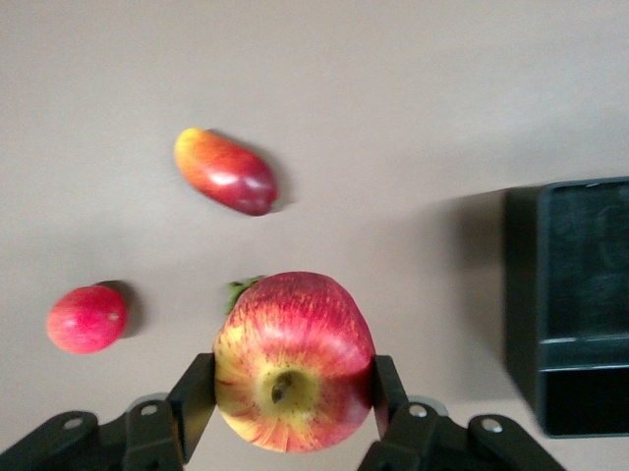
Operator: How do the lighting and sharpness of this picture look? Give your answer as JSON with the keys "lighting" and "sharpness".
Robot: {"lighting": "fairly even, with soft shadows to the sides of objects", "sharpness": "slightly soft"}
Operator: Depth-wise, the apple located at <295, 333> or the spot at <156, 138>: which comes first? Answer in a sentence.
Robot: It looks like the apple located at <295, 333> is nearer.
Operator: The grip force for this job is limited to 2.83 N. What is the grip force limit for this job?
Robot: The grip force limit is 2.83 N.
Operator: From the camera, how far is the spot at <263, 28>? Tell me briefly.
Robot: Somewhere near 0.404 meters.
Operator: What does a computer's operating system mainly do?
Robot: Manages hardware and runs programs
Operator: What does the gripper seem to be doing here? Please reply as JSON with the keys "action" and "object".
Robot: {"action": "grasping or about to grasp", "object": "large red and yellow apple"}
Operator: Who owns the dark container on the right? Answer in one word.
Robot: Unknown
